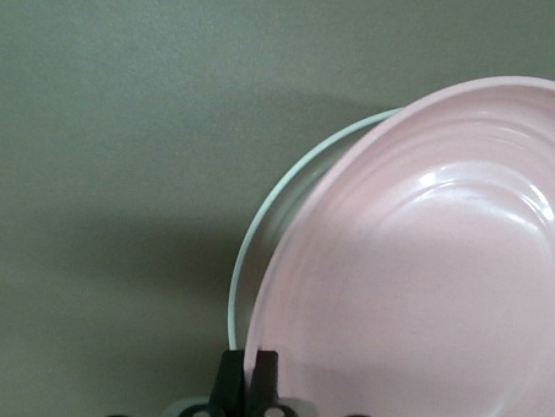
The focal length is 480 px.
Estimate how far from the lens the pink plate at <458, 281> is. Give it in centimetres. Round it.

19 cm.

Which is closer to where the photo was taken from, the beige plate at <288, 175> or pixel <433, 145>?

Pixel <433, 145>.

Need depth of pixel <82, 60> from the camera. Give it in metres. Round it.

0.22 m.

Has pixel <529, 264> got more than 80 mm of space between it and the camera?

Yep.

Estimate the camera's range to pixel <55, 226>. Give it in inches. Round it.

9 in.

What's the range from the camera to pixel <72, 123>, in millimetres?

222 mm.

